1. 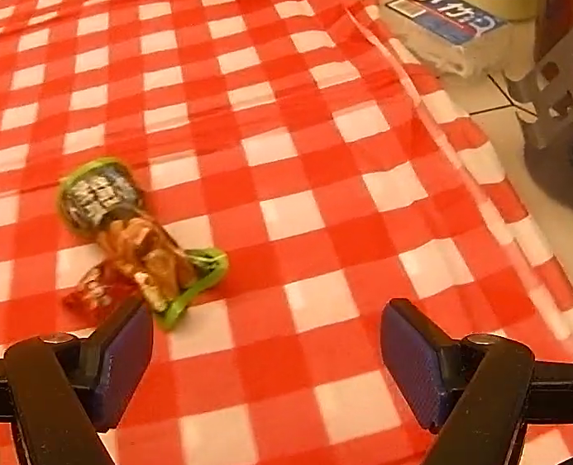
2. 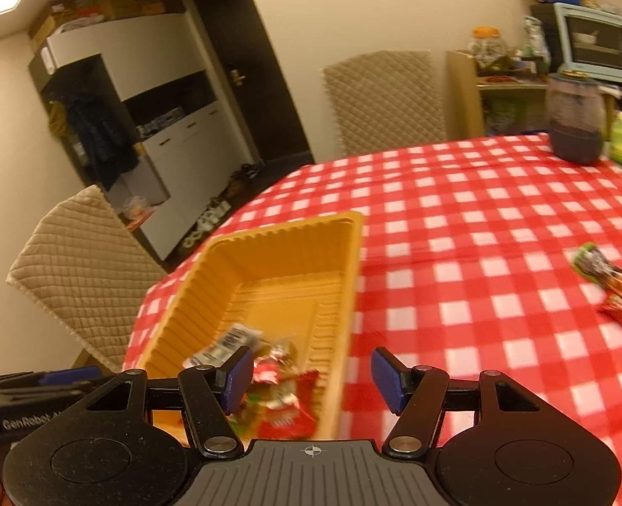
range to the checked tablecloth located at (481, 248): 33.7 cm
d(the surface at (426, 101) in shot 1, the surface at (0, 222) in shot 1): 26.4 cm
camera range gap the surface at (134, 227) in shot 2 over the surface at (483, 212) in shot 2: 157.3 cm
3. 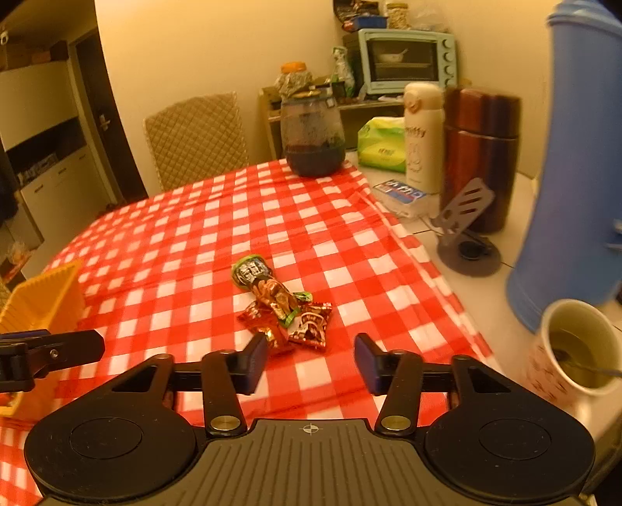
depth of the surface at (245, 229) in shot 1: 31.3 cm
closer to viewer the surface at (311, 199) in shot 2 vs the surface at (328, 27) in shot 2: the surface at (311, 199) in shot 2
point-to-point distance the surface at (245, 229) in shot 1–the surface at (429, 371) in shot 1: 21.8 cm
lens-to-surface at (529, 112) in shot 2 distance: 108.1 cm
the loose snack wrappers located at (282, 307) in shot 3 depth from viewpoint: 29.4 cm
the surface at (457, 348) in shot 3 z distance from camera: 23.6 cm
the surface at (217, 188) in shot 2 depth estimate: 280.2 cm
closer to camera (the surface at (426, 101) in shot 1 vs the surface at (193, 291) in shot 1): the surface at (193, 291) in shot 1
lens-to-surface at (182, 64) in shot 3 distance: 104.6 cm
